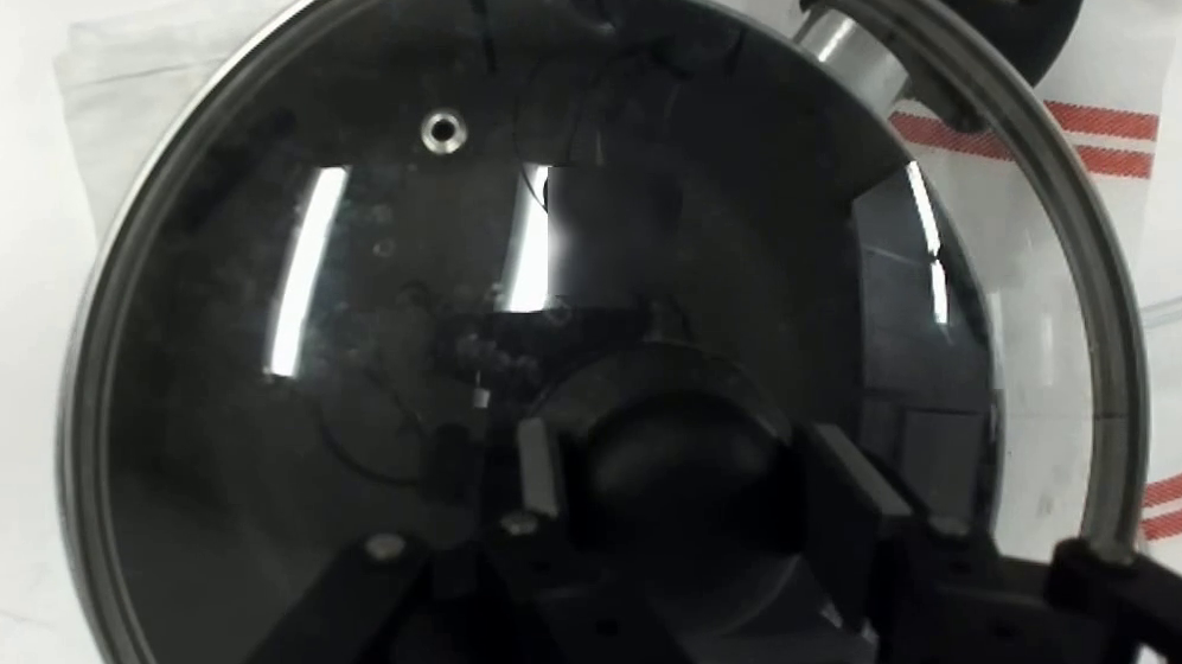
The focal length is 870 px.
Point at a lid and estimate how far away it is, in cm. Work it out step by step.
Location: (536, 193)
Edges: (69, 372), (1118, 255)
Size in the image = √((1118 − 69)² + (372 − 255)²) = 1056 px
True size ≈ 25.3 cm
Depth = focal length × true size ÷ size in the image = 870 × 25.3 ÷ 1056 = 20.8 cm
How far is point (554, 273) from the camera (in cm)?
21.1
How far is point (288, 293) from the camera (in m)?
0.208
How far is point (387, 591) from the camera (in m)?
0.109
